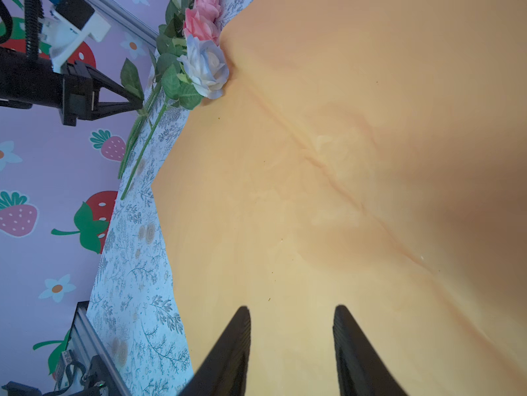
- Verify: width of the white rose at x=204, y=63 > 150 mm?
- no
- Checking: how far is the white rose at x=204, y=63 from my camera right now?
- 33.6 cm
